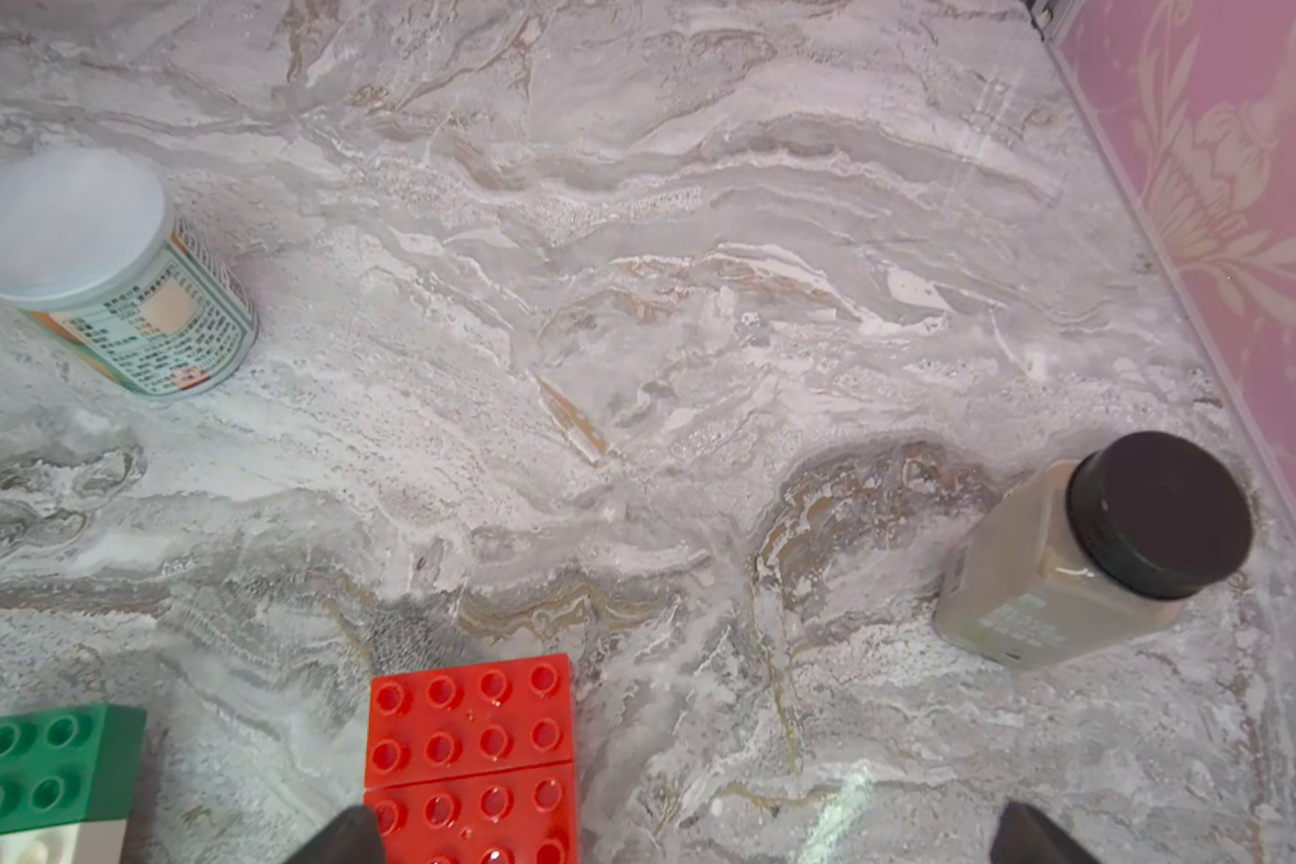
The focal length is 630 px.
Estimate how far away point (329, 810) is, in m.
0.225
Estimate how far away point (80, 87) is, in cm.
35.9
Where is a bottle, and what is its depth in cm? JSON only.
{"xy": [1079, 567], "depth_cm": 17.8}
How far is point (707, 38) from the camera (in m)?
0.407
